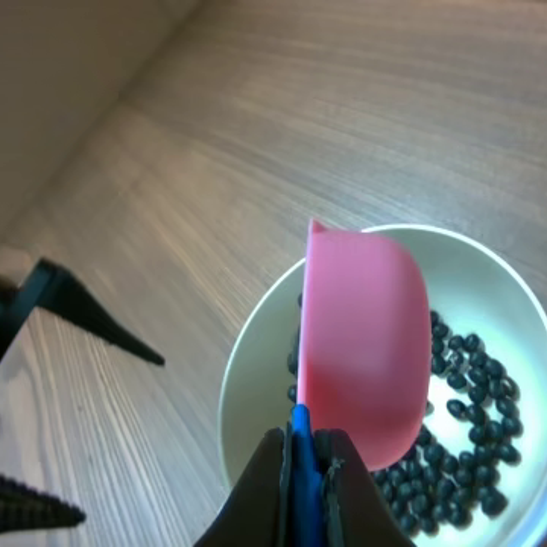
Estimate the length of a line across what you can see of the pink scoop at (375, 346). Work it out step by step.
Real span ~ 3.6 cm
Endpoints: (301, 343), (429, 349)
Apparent span = sqrt((429 - 301)**2 + (349 - 343)**2) = 128 px
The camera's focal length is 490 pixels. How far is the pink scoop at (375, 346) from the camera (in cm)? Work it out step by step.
Depth = focal length * real span / apparent span = 490 * 3.6 / 128 = 13.8 cm
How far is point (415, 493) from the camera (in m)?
0.252
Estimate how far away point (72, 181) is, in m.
0.778
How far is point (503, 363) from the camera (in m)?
0.254
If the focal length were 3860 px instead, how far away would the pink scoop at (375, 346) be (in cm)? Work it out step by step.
Depth = focal length * real span / apparent span = 3860 * 3.6 / 128 = 108.6 cm
